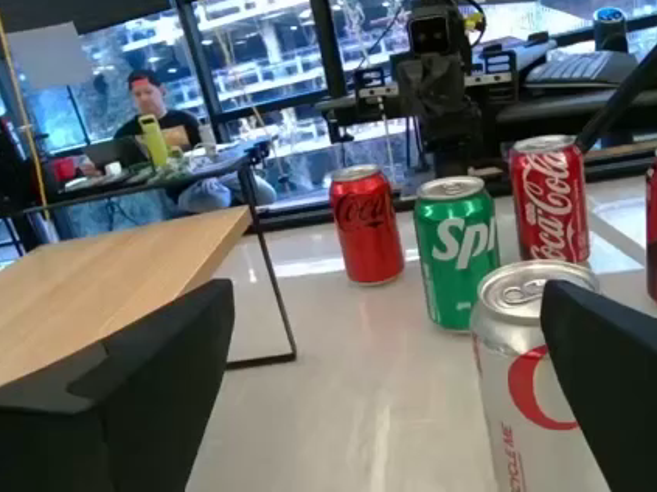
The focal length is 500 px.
Moving sideways at a steady speed, the red can at (547, 159) would exit the picture slowest by heading which way, left or right?

Left

Would a small pan to the right move the green can at (454, 210) closer to the edge of the picture?

No

